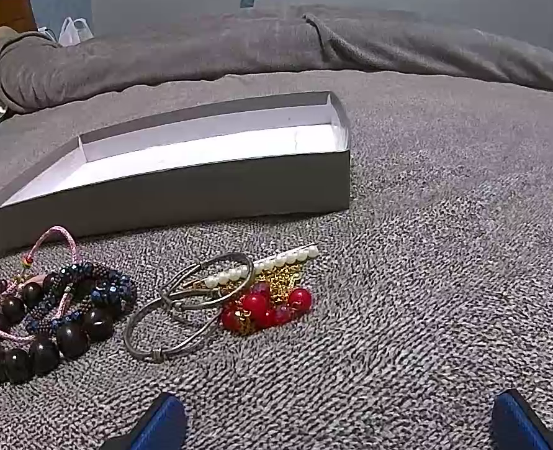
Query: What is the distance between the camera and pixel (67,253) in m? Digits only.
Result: 0.227
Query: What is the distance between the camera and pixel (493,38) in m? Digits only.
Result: 0.674
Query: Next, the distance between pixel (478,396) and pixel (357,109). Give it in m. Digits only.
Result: 0.402
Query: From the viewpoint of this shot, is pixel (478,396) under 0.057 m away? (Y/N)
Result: N.
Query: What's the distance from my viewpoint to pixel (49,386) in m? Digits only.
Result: 0.124
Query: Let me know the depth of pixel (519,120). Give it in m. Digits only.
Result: 0.407
